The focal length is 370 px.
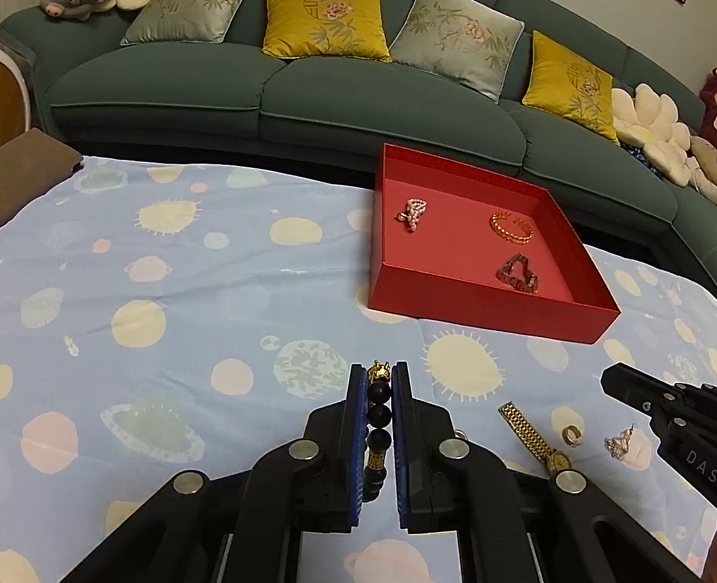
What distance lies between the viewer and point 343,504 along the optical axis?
0.063 m

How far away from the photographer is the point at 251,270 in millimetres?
312

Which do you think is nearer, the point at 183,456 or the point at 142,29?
the point at 183,456

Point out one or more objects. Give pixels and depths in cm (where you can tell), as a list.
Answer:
- red tray (444, 302): 29.5 cm
- ring (571, 435)
- dark watch (518, 274): 38.5 cm
- orange bangle (512, 227)
- gold watch (535, 438): 24.3 cm
- black bead bracelet (379, 423)

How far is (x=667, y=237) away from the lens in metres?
0.987

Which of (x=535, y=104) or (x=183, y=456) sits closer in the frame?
(x=183, y=456)

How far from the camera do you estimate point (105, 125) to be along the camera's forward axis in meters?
0.808

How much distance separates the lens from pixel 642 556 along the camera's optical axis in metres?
0.038

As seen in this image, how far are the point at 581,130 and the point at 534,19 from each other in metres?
0.584

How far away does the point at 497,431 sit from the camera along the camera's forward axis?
24.3cm

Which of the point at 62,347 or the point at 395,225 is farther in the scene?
the point at 395,225

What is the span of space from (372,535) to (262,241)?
262 mm

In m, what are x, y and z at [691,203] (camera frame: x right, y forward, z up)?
(1.229, 0.953, 0.322)

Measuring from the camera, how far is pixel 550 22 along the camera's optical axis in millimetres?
1121

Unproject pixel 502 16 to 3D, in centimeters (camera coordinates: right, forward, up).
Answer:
(50.7, 102.5, 100.3)

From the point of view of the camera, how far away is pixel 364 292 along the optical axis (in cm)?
32.0

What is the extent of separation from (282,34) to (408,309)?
1.093m

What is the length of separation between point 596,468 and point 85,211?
533 mm
